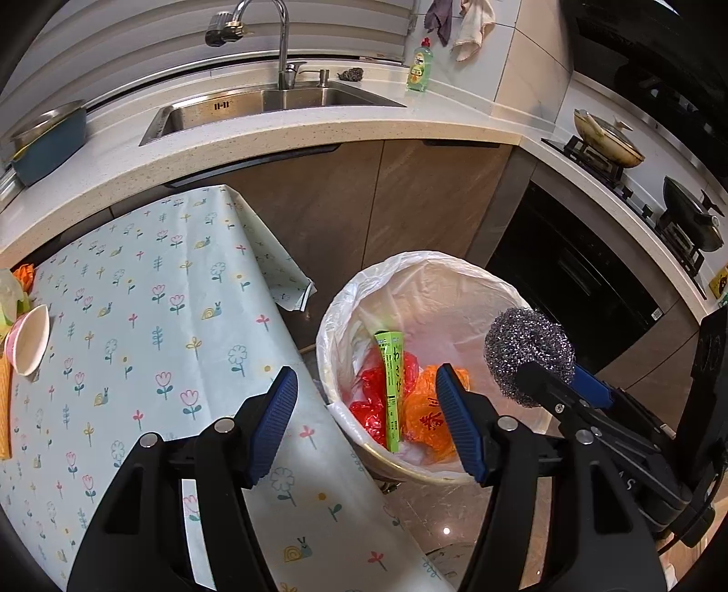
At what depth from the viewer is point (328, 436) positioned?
17.0cm

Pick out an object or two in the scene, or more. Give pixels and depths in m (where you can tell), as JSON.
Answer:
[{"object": "dish soap bottle", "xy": [420, 66], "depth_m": 0.722}, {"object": "flowered cloth", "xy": [150, 319], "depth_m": 0.200}, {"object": "steel wool scourer", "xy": [528, 351], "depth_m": 0.150}, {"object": "sink", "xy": [273, 107]}, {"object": "green box", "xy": [392, 392]}, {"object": "pink paper cup", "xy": [30, 339]}]

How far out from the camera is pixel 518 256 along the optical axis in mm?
867

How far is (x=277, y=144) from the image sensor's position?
1.219 feet

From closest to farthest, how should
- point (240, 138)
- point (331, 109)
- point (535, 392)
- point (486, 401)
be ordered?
point (486, 401) → point (535, 392) → point (240, 138) → point (331, 109)

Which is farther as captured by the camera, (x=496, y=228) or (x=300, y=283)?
(x=496, y=228)

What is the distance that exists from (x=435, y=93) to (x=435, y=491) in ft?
4.58

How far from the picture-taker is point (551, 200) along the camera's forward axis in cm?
67.3

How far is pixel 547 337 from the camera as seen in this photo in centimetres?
15.2

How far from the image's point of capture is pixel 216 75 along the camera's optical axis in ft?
1.90

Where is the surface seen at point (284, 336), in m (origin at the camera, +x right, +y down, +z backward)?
(-0.065, 0.033, -0.217)

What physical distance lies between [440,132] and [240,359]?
0.57 meters

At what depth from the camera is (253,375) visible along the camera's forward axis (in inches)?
7.37

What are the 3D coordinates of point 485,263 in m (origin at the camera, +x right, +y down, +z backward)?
(0.468, -0.123, -1.013)

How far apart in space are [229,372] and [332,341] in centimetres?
9.3

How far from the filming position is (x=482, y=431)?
7.4 cm

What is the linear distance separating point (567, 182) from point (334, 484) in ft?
2.86

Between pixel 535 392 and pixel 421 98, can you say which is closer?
pixel 535 392
